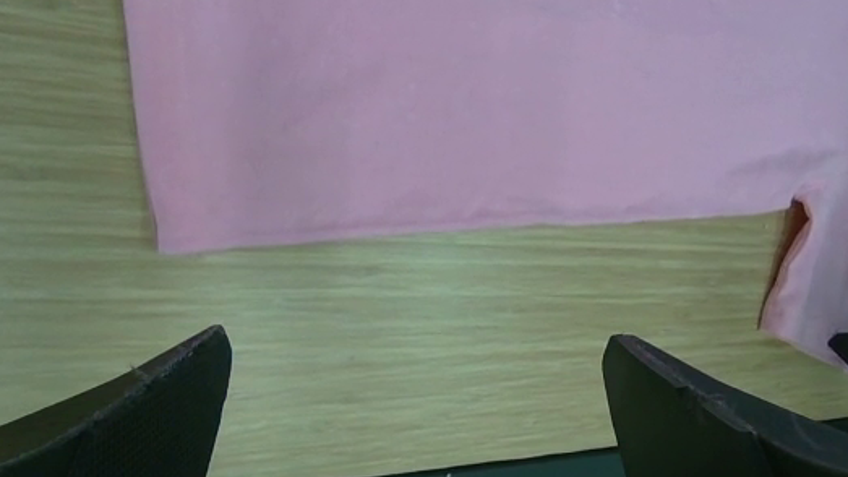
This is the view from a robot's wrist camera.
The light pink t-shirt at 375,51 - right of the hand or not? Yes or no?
no

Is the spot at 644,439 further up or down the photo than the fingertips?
down

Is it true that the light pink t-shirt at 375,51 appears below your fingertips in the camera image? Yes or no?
no

